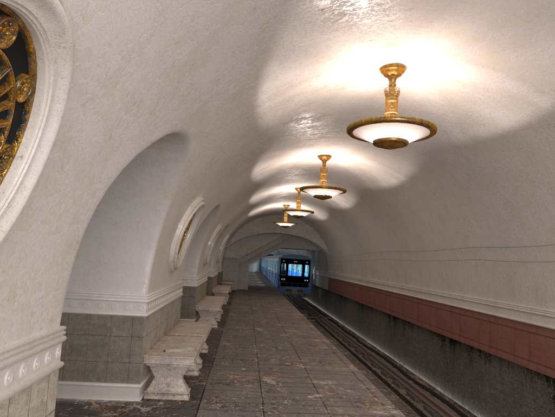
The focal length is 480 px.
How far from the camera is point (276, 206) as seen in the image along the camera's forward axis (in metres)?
20.4

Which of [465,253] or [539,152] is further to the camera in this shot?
[465,253]

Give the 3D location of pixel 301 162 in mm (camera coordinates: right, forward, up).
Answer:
(548, 10928, 1054)

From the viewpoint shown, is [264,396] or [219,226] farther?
[219,226]

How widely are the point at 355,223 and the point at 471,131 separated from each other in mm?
9928

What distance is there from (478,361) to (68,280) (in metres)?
8.32

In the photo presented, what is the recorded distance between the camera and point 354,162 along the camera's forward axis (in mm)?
10512

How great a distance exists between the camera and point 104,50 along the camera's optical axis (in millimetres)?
2295

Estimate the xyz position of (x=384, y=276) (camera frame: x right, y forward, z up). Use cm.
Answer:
(338, 1517, -215)

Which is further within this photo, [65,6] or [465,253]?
[465,253]

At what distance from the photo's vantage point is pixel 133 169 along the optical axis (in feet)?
17.3

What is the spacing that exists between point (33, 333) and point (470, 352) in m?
8.81

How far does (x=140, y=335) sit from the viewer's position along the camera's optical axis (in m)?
5.71

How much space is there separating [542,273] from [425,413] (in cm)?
385

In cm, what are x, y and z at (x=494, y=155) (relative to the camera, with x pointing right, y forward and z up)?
(307, 681, 75)

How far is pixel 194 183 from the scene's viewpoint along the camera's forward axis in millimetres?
6381

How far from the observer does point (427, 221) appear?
10.6 meters

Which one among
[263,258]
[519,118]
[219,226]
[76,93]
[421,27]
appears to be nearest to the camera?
[76,93]

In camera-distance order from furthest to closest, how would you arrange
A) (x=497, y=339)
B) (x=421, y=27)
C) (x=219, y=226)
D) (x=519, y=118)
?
1. (x=219, y=226)
2. (x=497, y=339)
3. (x=519, y=118)
4. (x=421, y=27)

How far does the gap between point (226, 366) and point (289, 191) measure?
888 centimetres

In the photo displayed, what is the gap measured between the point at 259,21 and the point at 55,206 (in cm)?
199

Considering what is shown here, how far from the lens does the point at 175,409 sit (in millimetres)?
5414

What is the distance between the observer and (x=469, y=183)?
7995 mm
